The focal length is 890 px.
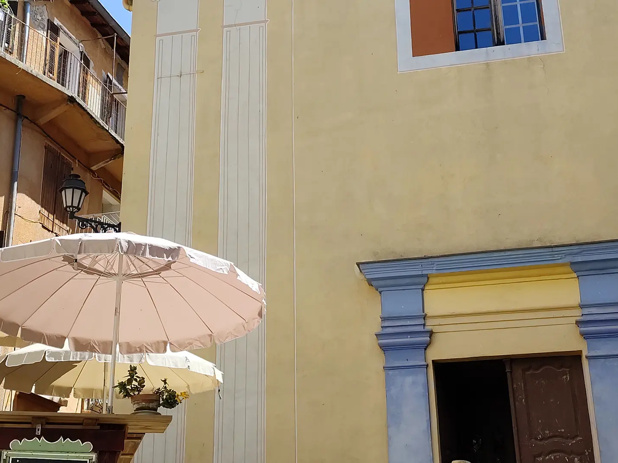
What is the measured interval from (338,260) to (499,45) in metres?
2.86

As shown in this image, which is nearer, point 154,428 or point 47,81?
point 154,428

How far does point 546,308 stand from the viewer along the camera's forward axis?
8240 millimetres

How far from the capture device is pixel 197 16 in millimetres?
10171

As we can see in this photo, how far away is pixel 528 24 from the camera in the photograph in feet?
31.0

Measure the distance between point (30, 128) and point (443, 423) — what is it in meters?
10.5

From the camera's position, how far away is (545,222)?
8.54 meters

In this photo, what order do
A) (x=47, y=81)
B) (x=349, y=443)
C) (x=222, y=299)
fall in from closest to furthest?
(x=222, y=299), (x=349, y=443), (x=47, y=81)

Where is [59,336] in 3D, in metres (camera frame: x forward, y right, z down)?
(6.52, -1.85, 0.78)

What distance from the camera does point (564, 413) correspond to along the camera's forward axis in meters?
8.11

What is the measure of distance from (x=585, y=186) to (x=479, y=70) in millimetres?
1648

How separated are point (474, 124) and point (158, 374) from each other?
13.1 ft

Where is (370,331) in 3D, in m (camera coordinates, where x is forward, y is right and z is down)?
(8.58, 0.59, 0.97)

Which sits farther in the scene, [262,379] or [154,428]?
[262,379]

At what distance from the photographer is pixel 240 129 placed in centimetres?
962

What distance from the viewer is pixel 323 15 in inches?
390

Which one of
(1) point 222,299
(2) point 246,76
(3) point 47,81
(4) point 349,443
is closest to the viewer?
(1) point 222,299

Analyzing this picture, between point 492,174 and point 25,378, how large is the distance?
4928mm

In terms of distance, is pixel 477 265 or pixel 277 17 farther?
pixel 277 17

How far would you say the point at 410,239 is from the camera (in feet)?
28.8

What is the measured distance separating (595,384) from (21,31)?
11.9m

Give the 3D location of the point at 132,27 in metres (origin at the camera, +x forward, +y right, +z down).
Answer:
(10.28, -2.05, -2.39)

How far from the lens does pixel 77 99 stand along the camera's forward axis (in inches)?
627
